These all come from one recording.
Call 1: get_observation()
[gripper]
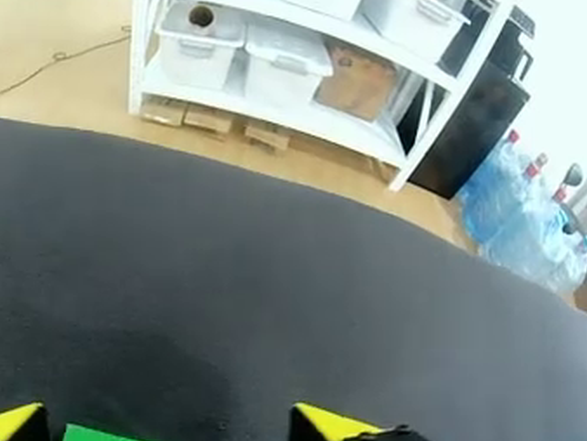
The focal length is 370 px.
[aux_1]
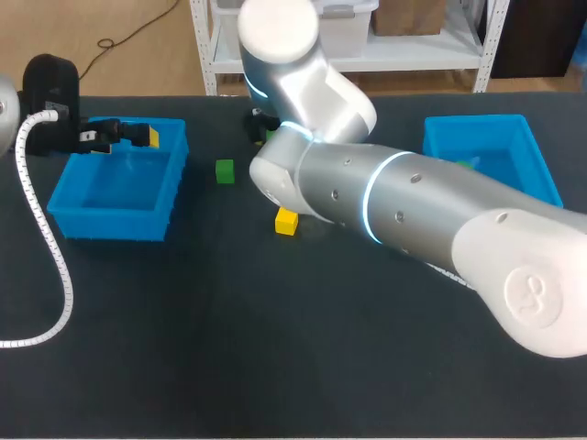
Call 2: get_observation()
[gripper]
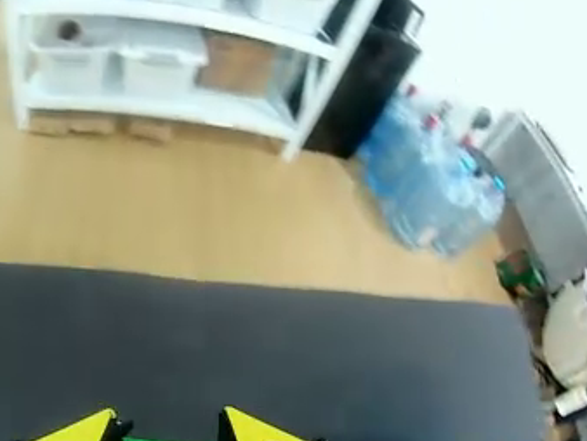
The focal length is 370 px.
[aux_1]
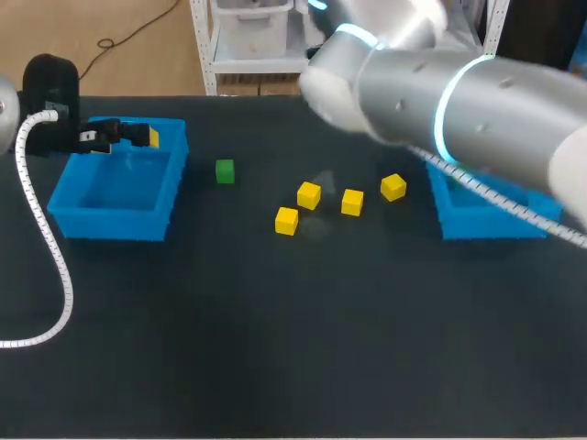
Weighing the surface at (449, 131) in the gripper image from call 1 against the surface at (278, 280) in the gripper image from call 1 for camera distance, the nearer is the surface at (278, 280) in the gripper image from call 1.
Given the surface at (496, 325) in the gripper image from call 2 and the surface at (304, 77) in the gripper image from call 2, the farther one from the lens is the surface at (304, 77) in the gripper image from call 2.
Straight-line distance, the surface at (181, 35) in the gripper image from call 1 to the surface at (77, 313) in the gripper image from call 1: one thousand one hundred sixty-four millimetres.
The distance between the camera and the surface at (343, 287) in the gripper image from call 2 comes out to one thousand three hundred twenty-two millimetres.
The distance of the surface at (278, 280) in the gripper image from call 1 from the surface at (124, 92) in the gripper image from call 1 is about one thousand four hundred seventy-five millimetres.
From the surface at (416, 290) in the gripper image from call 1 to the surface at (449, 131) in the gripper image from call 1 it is one thousand four hundred thirty-four millimetres.
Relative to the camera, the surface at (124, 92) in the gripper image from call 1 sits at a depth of one thousand three hundred forty-four millimetres.
